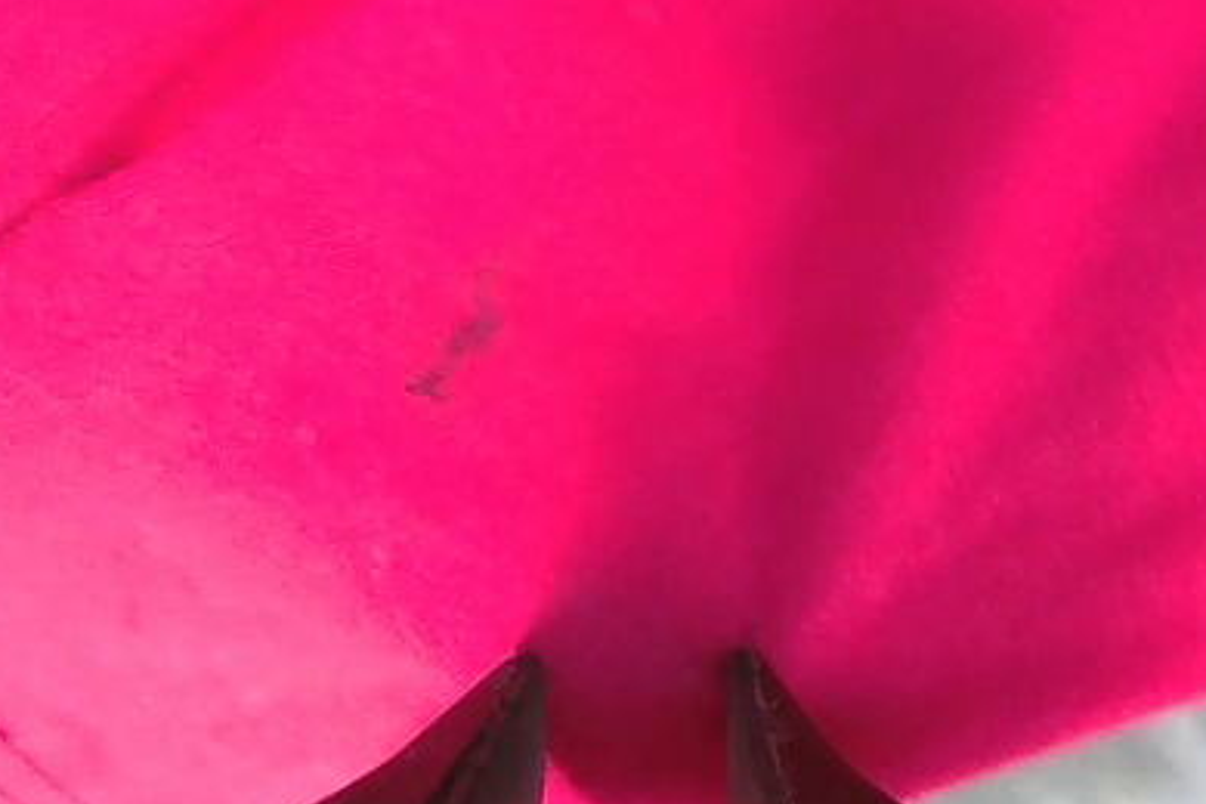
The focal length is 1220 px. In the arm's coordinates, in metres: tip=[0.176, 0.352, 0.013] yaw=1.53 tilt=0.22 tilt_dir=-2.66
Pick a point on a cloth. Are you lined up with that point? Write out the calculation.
Cloth: pixel (1006, 264)
Where the gripper would land: (634, 688)
Error right in the picture ≈ 0.036 m
Error up in the picture ≈ 0.058 m
Picture right, in the arm's axes = (cos(yaw), sin(yaw)) = (cos(1.53), sin(1.53)) = (0.041, 0.999)
Picture up, in the arm's axes = (-sin(yaw), cos(yaw)) = (-0.999, 0.041)
Move = error right × picture right + error up × picture up = 0.036 × (0.041, 0.999) + 0.058 × (-0.999, 0.041) = (-0.056, 0.038) m
Goal = tip + move = (0.176, 0.352) + (-0.056, 0.038) = (0.120, 0.390) m
Distance to move = √((-0.056)² + 0.038²) = 0.068 m
Lined up (within 0.02 m)? 0.068 ≥ 0.02, so no
